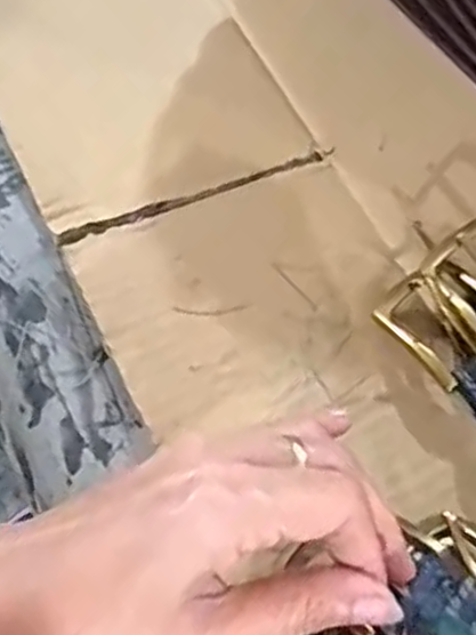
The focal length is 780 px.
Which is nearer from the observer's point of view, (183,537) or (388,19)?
(183,537)

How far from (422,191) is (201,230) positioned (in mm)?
121

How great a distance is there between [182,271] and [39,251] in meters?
0.069

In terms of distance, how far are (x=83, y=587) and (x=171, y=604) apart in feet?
0.084

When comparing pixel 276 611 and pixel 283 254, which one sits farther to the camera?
pixel 283 254

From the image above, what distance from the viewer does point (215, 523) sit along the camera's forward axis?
0.228m

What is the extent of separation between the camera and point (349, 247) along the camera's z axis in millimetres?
392

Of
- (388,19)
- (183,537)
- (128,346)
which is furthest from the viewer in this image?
(388,19)

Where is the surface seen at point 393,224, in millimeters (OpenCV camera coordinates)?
(79, -48, 402)

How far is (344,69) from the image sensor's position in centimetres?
43.9

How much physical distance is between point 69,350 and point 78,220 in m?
0.066

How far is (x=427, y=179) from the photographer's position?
0.414m

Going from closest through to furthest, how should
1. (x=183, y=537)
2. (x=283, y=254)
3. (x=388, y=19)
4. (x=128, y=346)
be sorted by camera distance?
1. (x=183, y=537)
2. (x=128, y=346)
3. (x=283, y=254)
4. (x=388, y=19)

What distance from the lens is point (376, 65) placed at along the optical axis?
0.444 meters

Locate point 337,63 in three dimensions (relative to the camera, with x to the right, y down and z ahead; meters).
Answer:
(0.057, -0.145, 0.441)

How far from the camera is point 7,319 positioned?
352 mm

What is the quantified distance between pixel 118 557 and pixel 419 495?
156 millimetres

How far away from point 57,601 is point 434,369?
0.205 m

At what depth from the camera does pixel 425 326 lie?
14.79 inches

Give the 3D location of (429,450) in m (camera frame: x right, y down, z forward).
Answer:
(0.082, 0.056, 0.351)

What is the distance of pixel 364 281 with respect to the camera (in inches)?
15.11

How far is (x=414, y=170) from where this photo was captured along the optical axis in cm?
41.5

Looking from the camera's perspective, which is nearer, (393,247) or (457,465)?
(457,465)
